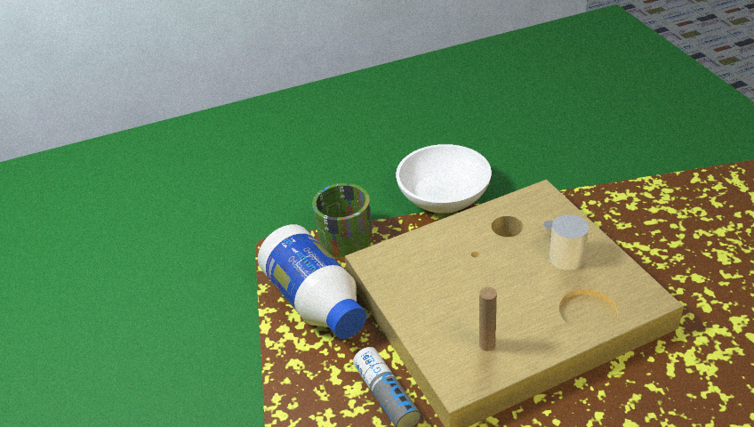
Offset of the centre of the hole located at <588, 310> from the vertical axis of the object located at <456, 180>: 20.7 cm
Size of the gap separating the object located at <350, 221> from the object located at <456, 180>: 3.7 cm
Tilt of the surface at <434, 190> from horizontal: 0 deg
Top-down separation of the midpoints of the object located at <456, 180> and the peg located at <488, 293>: 21.1 cm
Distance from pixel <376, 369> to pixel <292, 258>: 12.1 cm
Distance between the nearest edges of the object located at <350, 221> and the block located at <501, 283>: 2.2 cm
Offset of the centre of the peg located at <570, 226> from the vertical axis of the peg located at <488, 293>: 11.7 cm
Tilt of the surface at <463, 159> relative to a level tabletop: 63 deg
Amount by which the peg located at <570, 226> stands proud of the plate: 3.6 cm
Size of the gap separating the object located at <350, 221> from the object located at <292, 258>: 1.3 cm
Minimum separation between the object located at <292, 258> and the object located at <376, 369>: 2.1 cm
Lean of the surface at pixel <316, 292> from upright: 47 deg
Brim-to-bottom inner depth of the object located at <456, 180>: 2.4 cm
